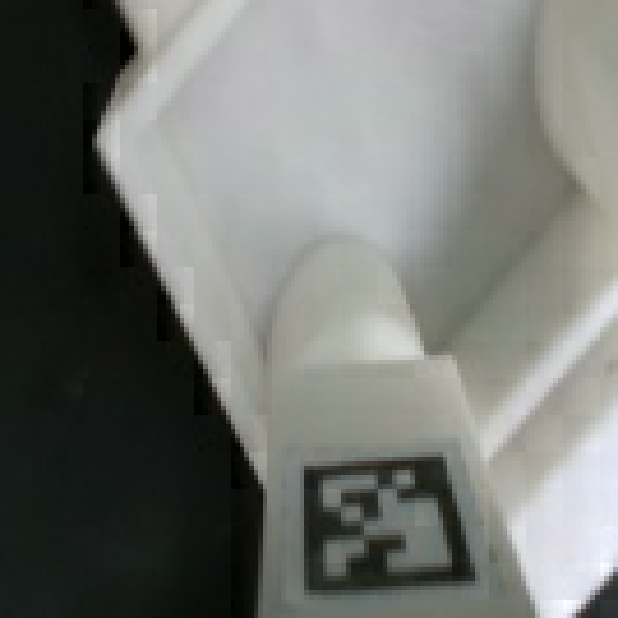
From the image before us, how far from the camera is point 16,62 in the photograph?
0.467ft

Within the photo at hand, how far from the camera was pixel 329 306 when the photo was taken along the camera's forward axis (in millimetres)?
126

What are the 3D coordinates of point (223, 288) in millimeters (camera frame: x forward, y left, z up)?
(148, 17, 2)

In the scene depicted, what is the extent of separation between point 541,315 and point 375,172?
0.129ft

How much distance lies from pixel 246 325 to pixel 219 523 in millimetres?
30

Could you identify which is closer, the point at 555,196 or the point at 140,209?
the point at 140,209

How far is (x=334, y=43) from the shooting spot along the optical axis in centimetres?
14.6

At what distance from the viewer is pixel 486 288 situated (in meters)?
0.160

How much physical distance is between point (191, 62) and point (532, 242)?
0.077 m

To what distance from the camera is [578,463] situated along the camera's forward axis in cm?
14.2

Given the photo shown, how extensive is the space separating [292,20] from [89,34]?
0.039 metres

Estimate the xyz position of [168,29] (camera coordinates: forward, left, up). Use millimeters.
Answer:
(131, 25, 28)

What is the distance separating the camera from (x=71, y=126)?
0.146 metres

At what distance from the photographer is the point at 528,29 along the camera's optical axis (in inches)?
5.87

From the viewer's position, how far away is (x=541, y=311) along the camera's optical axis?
0.153 m

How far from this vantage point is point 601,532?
14.5cm

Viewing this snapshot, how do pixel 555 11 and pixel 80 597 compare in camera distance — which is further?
pixel 80 597

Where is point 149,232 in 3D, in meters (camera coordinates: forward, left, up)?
(0.131, 0.028, 0.008)

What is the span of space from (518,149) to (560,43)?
0.055ft

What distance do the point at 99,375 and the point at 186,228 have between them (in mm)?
31
